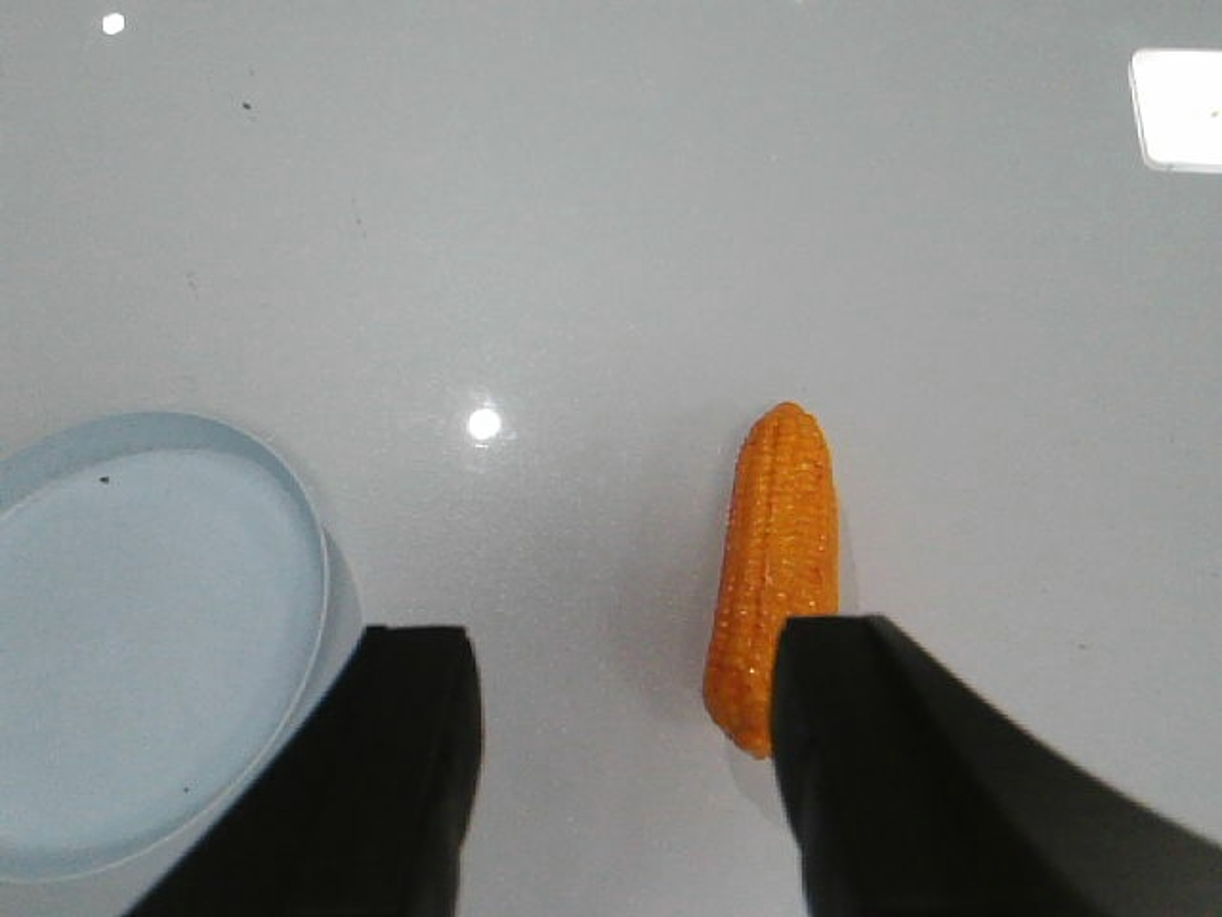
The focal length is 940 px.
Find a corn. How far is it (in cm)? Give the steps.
Pixel: (772, 574)
Opposite edges: (754, 754), (806, 411)
Span in the image = sqrt((806 - 754)^2 + (754 - 411)^2) = 347 px
True span: about 13.2 cm
Distance from the camera = focal length * true span / span in the image = 940 * 13.2 / 347 = 35.8 cm
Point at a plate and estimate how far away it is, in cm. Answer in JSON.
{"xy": [144, 631], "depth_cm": 38.1}
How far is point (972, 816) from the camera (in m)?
0.078
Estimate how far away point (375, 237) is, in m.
0.467
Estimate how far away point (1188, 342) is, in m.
0.410
